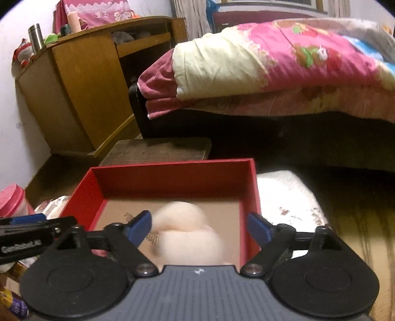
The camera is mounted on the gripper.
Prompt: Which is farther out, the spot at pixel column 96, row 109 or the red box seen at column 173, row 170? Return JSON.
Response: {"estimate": "spot at pixel column 96, row 109"}

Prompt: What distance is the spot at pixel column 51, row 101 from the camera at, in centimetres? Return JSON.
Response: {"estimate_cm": 54.2}

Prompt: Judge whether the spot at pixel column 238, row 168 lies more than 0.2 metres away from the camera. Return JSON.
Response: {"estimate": true}

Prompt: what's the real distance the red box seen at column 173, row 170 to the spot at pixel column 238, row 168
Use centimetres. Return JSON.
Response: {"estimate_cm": 9.7}

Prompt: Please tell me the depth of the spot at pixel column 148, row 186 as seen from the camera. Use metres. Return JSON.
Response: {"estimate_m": 0.301}

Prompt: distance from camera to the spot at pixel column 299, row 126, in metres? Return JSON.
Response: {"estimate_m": 0.357}

